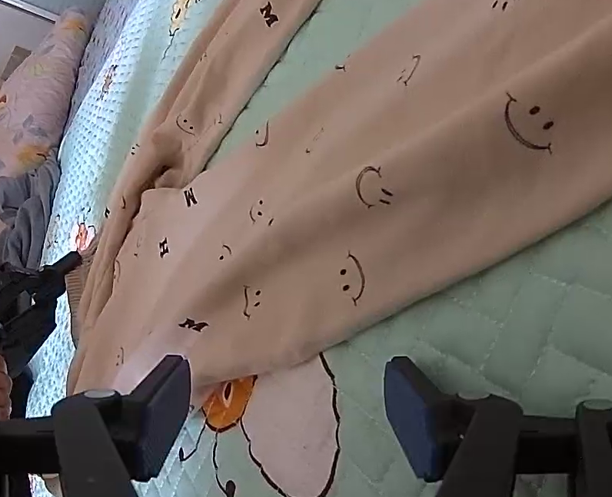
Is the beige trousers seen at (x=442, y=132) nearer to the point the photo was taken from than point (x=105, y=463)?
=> no
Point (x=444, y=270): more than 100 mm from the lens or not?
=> yes
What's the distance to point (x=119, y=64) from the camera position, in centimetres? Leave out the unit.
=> 90.2
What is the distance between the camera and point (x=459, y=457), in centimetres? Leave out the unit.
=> 7.5
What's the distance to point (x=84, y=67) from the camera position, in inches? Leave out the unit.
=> 61.9
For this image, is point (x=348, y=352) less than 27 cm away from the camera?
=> yes
